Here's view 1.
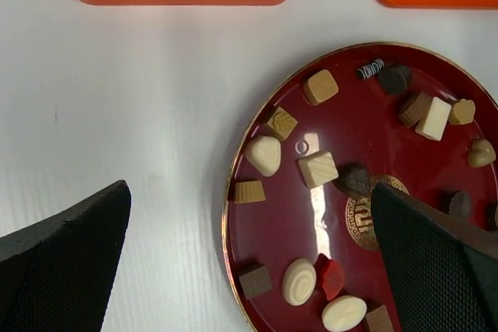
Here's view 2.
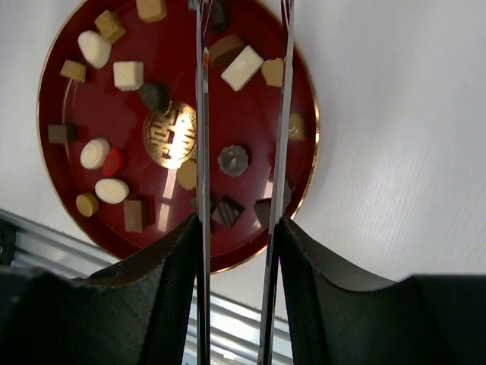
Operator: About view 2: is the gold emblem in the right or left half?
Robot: left
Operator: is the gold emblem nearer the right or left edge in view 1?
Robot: right
